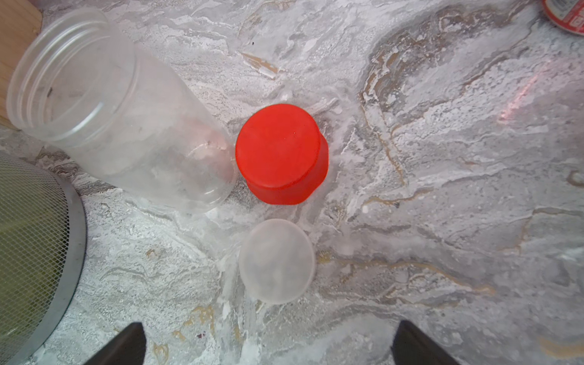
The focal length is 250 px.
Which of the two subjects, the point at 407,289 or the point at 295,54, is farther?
the point at 295,54

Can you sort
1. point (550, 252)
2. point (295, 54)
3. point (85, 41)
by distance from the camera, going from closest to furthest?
1. point (85, 41)
2. point (550, 252)
3. point (295, 54)

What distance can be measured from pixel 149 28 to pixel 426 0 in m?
0.298

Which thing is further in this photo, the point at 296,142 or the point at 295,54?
the point at 295,54

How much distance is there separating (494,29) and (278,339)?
27.0 centimetres

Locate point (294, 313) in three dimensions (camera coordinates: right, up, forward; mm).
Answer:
(1, -86, 178)

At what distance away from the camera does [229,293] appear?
18.9 centimetres

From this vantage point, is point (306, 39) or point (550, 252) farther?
point (306, 39)

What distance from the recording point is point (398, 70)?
0.723 feet

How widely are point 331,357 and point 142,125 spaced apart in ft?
0.564

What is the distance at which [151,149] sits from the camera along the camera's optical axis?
12.5 cm

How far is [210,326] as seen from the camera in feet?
0.604

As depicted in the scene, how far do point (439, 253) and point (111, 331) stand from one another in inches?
10.22

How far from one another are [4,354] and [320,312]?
25.7 cm

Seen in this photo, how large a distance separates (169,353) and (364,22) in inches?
12.07

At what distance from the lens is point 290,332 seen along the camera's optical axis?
0.572 feet

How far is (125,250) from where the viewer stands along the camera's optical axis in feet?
0.709

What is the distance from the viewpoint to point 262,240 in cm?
19.6

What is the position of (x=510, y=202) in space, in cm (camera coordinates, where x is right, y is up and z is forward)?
(13.7, -1.2, 17.7)

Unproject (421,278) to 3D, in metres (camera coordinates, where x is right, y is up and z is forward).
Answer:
(0.082, -0.058, 0.172)

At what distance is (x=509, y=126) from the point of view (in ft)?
0.629

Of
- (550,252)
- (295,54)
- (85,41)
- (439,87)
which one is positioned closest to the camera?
(85,41)

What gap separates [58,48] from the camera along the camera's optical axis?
0.120m
